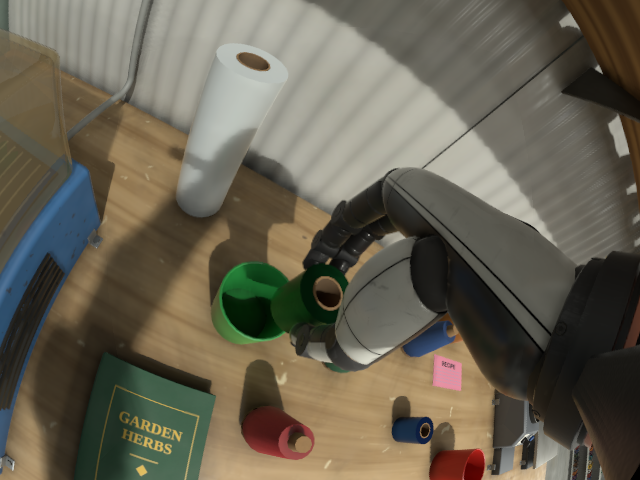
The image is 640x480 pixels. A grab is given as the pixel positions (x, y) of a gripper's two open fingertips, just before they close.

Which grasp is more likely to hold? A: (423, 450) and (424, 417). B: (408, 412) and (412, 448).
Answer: B

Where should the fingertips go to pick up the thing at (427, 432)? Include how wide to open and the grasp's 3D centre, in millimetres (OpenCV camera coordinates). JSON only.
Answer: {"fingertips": [[409, 448], [414, 411]], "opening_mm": 73, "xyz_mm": [170, 352, 399]}

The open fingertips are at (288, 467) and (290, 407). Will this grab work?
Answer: Yes

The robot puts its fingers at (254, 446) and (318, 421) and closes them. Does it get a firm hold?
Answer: Yes

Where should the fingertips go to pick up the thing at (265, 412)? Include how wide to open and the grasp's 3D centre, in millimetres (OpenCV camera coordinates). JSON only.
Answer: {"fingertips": [[283, 409], [291, 466]], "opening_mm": 73, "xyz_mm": [-36, 223, 247]}

